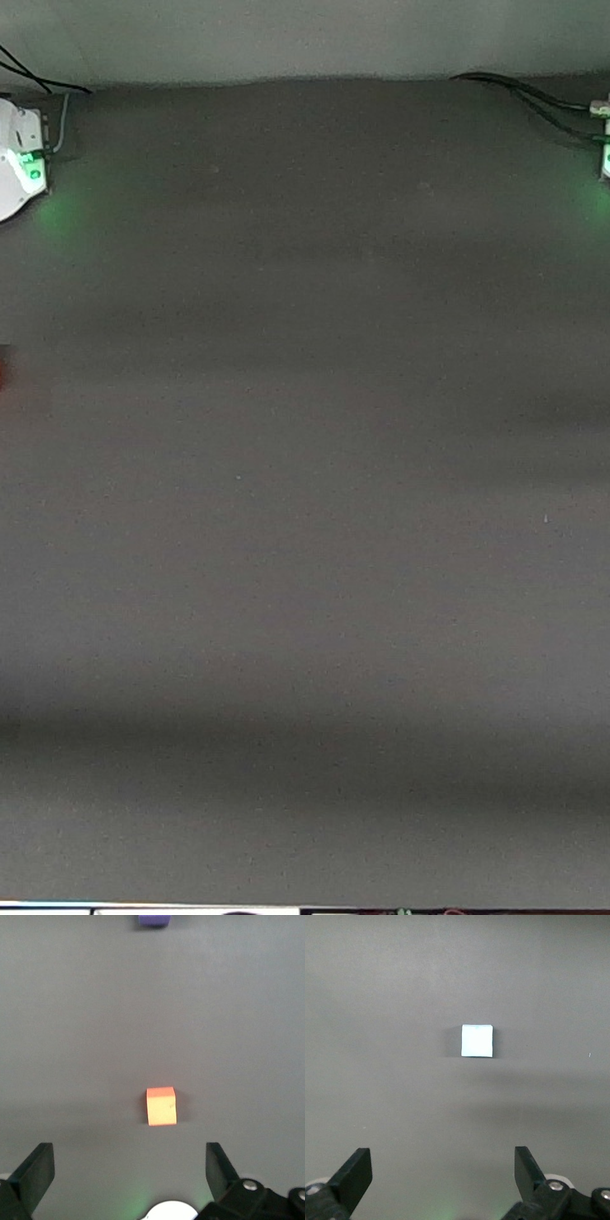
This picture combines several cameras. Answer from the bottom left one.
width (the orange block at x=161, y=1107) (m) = 0.063
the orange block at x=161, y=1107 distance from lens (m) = 0.555
